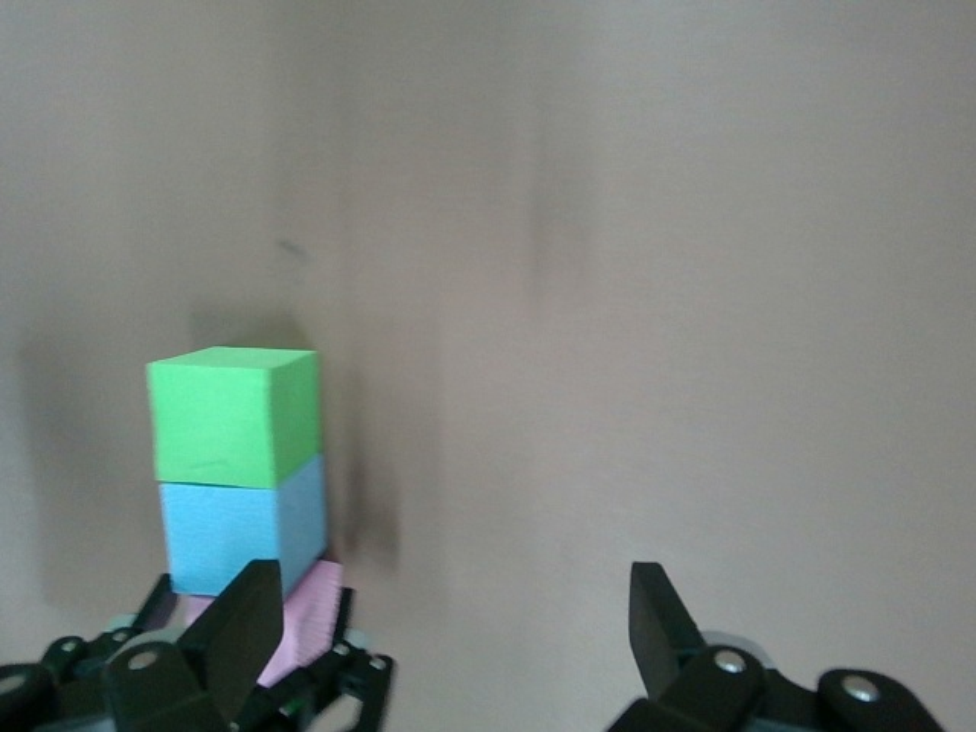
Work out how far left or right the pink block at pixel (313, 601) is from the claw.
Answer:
87 mm to the left or so.
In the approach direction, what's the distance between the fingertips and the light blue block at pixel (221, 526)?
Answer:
126 mm from the fingertips.
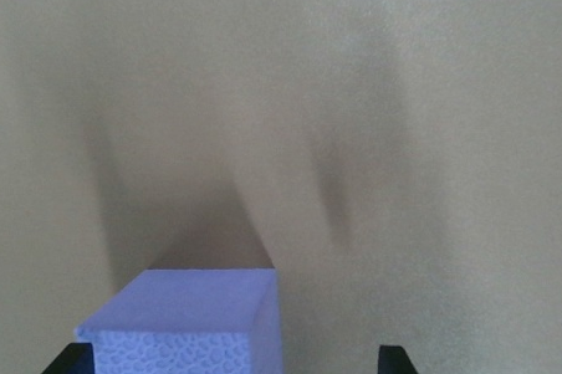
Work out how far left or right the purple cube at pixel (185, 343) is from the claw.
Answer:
15 mm to the left or so.
